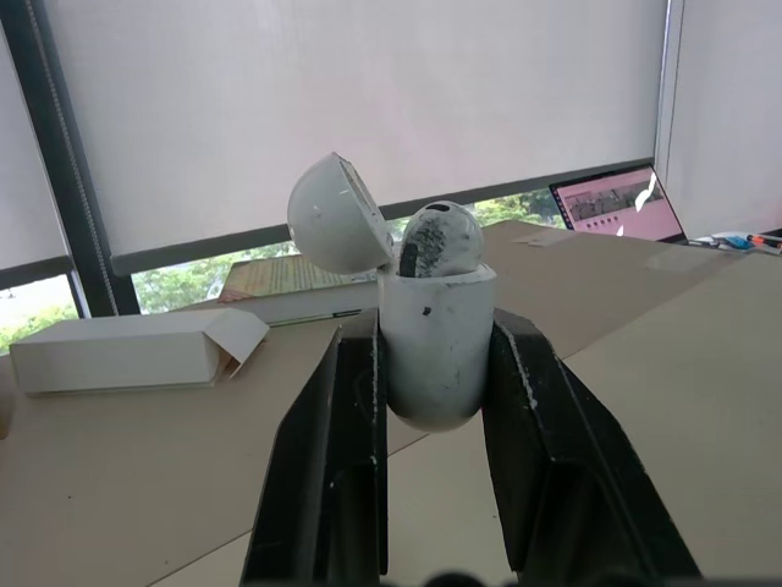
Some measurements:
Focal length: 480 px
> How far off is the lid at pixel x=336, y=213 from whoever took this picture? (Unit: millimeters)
That's 79 millimeters.
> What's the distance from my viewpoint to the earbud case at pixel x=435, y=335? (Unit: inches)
Maybe 3 inches.
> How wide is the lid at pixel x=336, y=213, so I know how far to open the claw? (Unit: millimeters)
16 millimeters, roughly.
